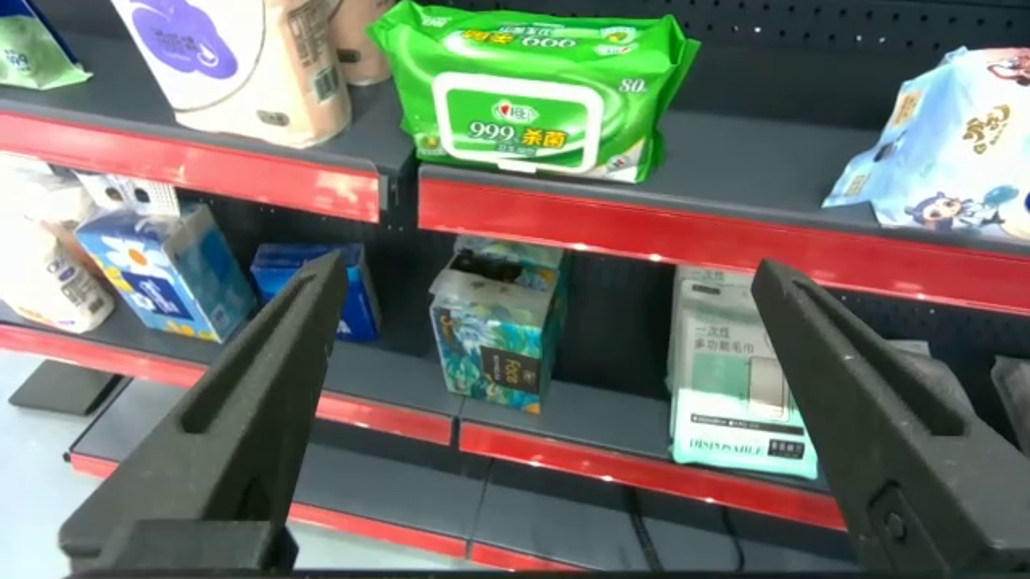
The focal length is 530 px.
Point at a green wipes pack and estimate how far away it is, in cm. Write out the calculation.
Pixel: (538, 94)
Edge pixels: (396, 84), (669, 100)
Apparent size = √((669 − 396)² + (100 − 84)²) = 273 px
Physical size ≈ 18.7 cm
Depth = focal length × physical size ÷ apparent size = 530 × 18.7 ÷ 273 = 36.3 cm
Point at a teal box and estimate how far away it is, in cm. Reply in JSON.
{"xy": [163, 256], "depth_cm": 64.4}
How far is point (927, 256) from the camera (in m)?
0.372
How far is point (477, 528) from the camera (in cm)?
93.2
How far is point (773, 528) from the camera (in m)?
0.930
